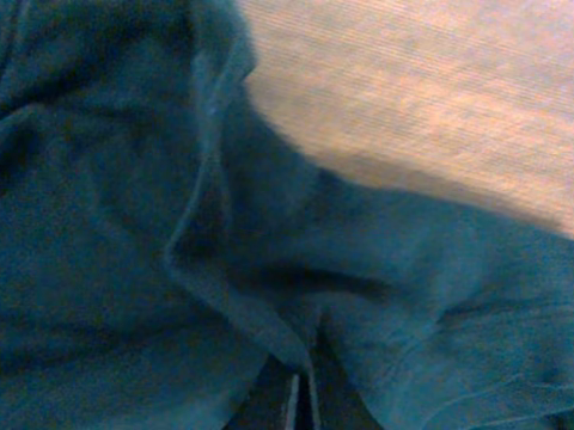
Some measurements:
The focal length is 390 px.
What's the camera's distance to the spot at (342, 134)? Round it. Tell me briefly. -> The camera is 0.14 meters from the spot at (342, 134).
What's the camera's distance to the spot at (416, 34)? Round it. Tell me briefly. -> The camera is 0.15 meters from the spot at (416, 34).
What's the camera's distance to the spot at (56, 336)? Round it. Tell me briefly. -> The camera is 0.11 meters from the spot at (56, 336).
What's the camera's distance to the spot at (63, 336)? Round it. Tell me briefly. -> The camera is 0.11 meters from the spot at (63, 336).
